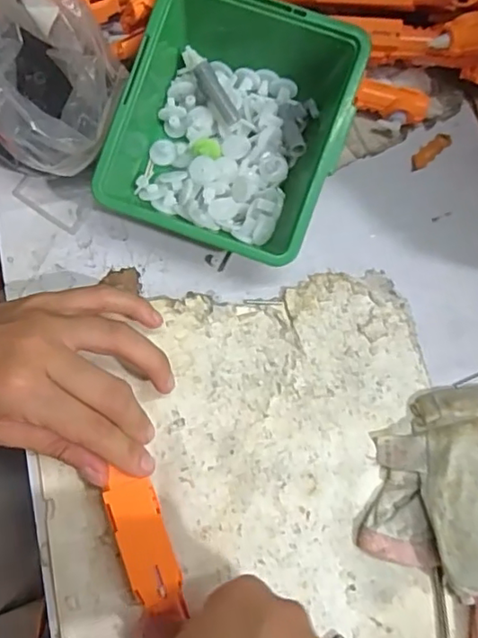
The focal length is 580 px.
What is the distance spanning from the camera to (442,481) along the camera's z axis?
11.86 inches

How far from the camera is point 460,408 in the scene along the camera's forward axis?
0.318m

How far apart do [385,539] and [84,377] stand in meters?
0.171

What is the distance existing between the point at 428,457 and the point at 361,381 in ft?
0.158

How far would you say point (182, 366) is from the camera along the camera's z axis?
0.313 metres

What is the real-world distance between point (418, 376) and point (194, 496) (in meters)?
0.135

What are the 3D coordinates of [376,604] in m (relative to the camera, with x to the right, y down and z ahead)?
(0.064, 0.138, 0.305)

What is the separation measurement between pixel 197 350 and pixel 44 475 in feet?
0.336

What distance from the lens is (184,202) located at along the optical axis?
314 mm

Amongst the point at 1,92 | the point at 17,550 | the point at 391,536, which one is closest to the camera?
the point at 1,92

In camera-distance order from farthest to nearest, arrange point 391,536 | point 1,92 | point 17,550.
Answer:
point 17,550 > point 391,536 > point 1,92

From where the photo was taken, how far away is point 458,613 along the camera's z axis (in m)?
0.311

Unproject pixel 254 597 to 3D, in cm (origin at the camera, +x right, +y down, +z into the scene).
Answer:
(0.4, 10.5, 23.2)

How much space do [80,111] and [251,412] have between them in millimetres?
186

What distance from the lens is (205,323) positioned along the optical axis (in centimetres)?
31.8

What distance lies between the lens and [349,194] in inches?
13.54

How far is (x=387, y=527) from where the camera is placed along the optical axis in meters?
0.306

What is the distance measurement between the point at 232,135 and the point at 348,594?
247mm

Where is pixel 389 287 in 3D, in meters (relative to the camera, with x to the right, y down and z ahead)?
(0.081, -0.019, 0.337)

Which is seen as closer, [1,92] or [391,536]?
[1,92]

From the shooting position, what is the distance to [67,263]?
314 millimetres
